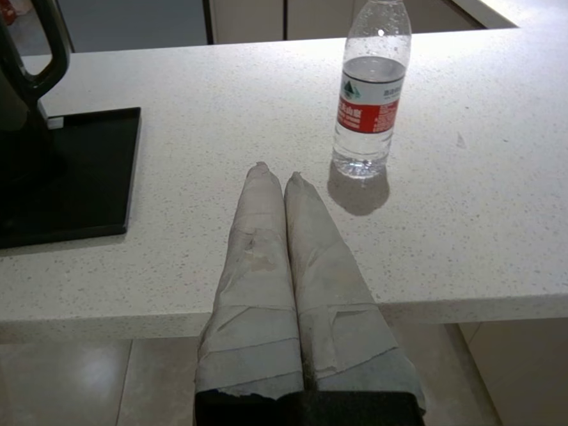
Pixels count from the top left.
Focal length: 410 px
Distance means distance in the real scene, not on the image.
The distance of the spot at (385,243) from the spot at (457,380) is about 84 cm.
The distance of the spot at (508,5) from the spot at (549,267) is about 73 cm.
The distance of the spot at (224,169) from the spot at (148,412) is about 81 cm.
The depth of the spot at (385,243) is 40 cm.
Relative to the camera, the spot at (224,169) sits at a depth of 48 cm.
